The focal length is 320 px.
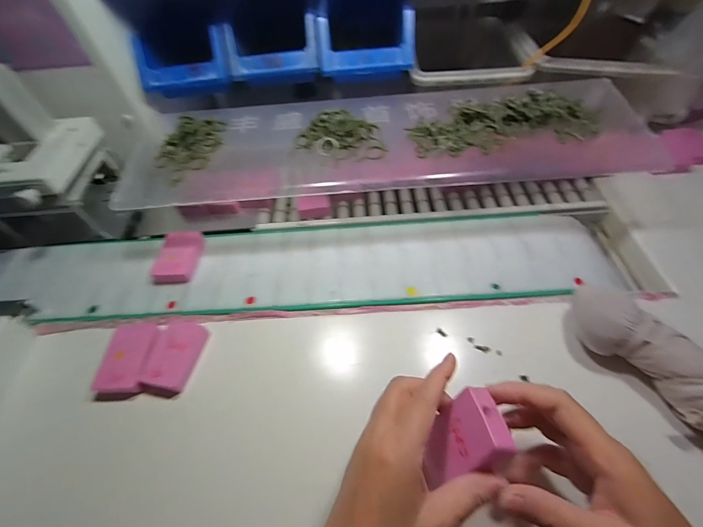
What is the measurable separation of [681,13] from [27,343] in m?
0.920

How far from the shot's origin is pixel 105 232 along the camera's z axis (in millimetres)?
451

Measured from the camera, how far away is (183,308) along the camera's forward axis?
1.244 ft

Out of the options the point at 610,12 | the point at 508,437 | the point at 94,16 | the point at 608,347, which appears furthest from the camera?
the point at 610,12

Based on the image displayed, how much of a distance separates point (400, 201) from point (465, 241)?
114mm

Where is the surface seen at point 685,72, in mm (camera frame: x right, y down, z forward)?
(479, -274, 462)

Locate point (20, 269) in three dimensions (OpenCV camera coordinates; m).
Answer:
(-0.445, 0.008, 0.434)

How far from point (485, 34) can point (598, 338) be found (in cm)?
49.6

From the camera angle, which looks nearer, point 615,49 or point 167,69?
point 167,69

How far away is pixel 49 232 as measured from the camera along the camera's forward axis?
0.463 meters

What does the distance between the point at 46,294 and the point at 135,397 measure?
206 mm

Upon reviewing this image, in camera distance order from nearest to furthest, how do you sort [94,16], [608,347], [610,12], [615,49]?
[608,347] → [94,16] → [610,12] → [615,49]

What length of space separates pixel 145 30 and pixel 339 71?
26.2 cm

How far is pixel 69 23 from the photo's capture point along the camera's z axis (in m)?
0.379

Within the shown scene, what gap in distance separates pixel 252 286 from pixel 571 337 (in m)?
0.356

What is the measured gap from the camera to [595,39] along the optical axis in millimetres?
479

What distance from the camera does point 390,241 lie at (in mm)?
413

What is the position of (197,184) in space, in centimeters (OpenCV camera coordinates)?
(-17.7, -9.0, 37.1)

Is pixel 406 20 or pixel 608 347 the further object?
pixel 406 20

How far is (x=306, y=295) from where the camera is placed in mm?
382

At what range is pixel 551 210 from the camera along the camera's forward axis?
1.419 ft

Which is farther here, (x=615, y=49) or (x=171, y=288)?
(x=615, y=49)

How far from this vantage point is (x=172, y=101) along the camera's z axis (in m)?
0.491
